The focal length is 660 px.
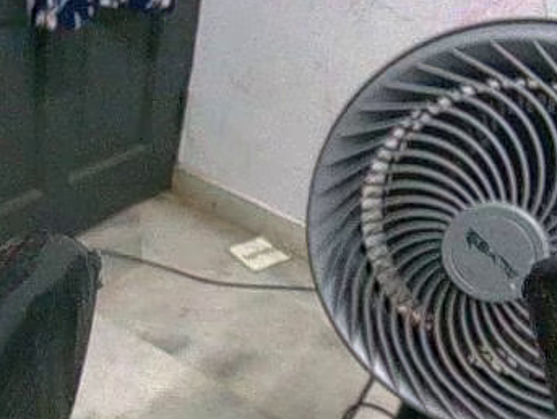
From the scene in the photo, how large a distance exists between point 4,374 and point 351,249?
0.40 metres

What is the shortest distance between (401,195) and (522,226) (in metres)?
0.08

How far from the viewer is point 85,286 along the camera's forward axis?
0.09 meters

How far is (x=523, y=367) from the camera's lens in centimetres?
41.0

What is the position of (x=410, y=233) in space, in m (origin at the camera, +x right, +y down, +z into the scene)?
(0.087, 0.016, 0.439)

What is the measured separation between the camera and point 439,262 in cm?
43.0

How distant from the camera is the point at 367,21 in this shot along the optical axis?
1245 mm

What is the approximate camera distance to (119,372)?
42.35 inches

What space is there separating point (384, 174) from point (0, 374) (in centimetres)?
38.8

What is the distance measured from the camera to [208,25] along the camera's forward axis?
1390 mm

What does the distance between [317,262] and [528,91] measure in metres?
0.17

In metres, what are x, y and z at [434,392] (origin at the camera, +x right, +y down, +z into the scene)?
(0.106, 0.124, 0.442)

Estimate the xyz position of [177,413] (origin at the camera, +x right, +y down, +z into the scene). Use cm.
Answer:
(-16.2, 32.8, 103.2)

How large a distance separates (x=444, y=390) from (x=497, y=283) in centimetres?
8.9

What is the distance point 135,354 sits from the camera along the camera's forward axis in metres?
1.12

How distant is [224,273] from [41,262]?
4.170ft

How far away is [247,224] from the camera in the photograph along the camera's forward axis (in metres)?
1.48

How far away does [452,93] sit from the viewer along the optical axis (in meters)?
0.40
